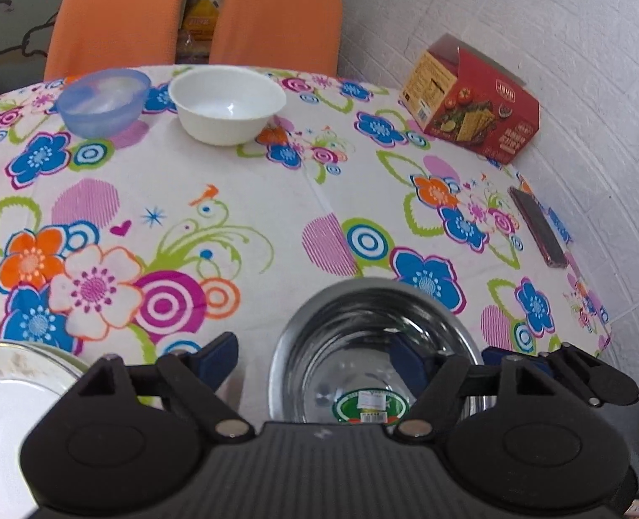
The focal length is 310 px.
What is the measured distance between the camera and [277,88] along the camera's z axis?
11.30 inches

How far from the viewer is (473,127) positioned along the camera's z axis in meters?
0.45

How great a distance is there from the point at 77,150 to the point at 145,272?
163 mm

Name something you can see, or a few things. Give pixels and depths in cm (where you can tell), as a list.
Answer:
- steel bowl (370,338)
- blue bowl (101,100): 24.7 cm
- flowered table (274,200): 26.4 cm
- white plate (5,402)

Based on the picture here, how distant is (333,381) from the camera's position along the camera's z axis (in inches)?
7.34

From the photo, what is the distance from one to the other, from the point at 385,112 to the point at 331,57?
518 mm

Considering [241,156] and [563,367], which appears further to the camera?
[241,156]

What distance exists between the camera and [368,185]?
0.32 meters

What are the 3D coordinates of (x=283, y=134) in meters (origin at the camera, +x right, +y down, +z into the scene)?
(-0.040, -0.138, 0.324)

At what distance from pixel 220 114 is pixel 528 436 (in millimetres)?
367

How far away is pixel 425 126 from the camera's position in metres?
0.45

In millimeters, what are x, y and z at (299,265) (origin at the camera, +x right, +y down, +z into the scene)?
(-15, 5, 236)

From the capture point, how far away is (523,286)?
12.96 inches

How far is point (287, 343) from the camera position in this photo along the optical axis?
145mm

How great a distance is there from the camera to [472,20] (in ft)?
1.70

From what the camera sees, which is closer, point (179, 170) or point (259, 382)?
point (259, 382)

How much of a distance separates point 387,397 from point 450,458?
155 millimetres
